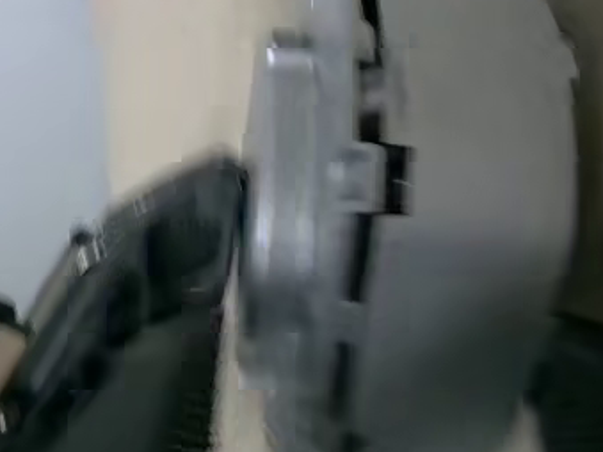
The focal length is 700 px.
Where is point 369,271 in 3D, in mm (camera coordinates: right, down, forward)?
(8, 5, 83)

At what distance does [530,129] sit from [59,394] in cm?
11.4

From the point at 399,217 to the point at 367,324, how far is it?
14 mm

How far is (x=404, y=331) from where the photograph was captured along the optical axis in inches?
3.37

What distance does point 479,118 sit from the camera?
82mm

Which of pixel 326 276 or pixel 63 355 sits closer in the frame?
pixel 326 276

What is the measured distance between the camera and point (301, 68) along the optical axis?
0.091 m

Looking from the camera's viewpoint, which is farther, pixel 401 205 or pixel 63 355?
pixel 63 355

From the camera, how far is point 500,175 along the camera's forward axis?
81 millimetres

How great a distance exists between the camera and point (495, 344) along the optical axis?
0.285 ft

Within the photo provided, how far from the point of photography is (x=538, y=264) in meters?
0.082

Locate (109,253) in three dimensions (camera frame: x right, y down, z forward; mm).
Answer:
(-39, 6, 141)

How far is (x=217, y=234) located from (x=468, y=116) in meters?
0.058

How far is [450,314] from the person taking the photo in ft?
0.277

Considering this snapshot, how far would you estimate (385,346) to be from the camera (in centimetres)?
8.6

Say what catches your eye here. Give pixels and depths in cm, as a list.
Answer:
- round grey motor housing [474, 178]: 8.0 cm

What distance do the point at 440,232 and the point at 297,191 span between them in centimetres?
1.9
